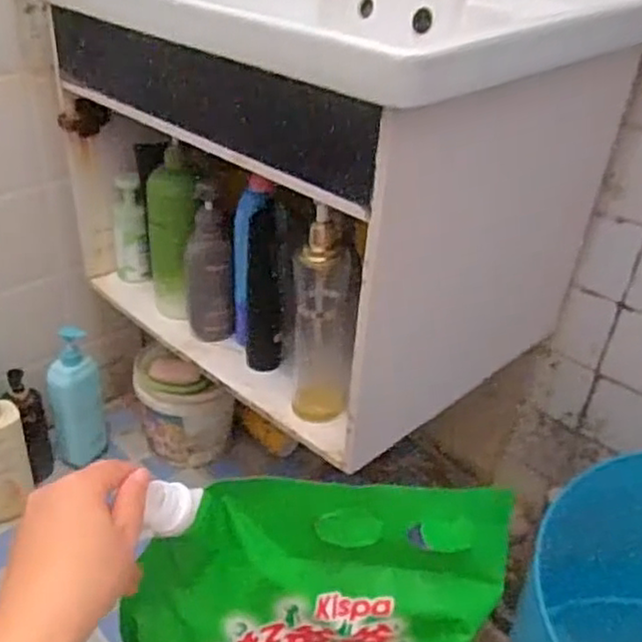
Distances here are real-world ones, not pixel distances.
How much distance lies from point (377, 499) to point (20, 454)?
77.0cm

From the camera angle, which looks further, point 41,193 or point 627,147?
point 41,193

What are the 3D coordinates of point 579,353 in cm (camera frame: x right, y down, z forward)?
(37.2, 5.1, 105.7)

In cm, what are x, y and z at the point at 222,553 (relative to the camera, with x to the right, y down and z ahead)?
(-6.4, 15.1, 44.0)

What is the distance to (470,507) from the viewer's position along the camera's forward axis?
0.471 meters

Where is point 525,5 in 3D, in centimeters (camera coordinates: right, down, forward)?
(22.7, -35.3, 84.6)

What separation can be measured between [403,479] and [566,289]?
1.546ft

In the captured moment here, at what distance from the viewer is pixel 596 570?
1.009 m

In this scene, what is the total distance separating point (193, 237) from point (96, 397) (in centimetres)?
40.5

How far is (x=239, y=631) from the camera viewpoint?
1.443 feet

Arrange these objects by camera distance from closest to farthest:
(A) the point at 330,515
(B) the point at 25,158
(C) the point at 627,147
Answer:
(A) the point at 330,515 → (C) the point at 627,147 → (B) the point at 25,158

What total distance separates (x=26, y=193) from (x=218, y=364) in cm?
43.2

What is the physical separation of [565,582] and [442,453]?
1.029 ft

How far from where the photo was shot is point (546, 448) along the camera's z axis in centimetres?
114.6

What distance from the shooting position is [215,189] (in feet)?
2.876

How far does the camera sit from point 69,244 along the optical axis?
3.796 ft

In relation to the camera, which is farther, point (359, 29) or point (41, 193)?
point (41, 193)

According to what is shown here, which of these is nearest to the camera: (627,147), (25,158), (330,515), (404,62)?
(330,515)

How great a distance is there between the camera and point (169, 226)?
3.124 feet

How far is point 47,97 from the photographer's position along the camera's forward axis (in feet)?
3.417

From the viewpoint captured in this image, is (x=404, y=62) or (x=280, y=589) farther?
(x=404, y=62)

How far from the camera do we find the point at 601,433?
1.076m

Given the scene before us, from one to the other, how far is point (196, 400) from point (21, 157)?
469 mm
